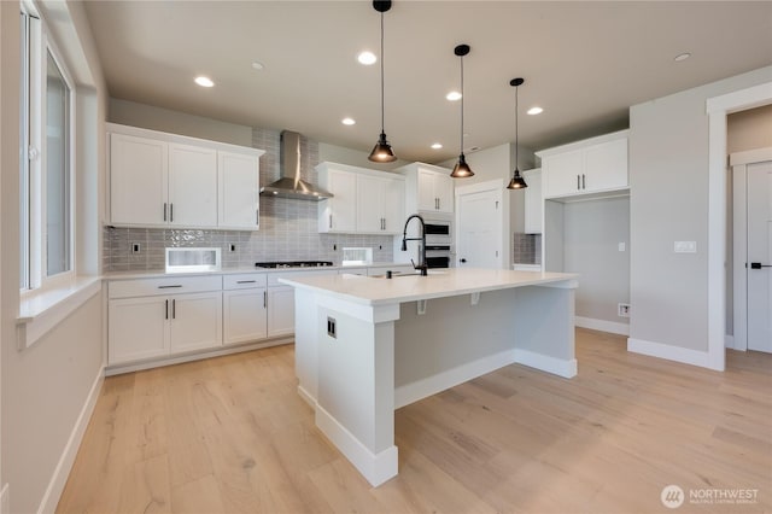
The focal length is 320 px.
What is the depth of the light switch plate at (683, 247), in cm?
319.3
